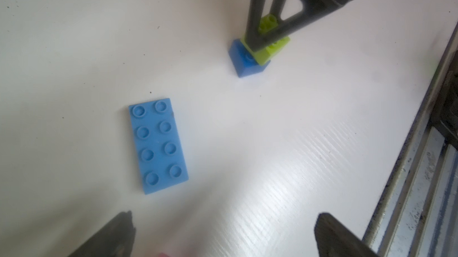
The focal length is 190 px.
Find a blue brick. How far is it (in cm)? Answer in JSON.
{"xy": [159, 152], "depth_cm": 13.8}
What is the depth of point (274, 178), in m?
0.175
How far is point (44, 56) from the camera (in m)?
0.155
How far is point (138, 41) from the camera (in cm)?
18.0
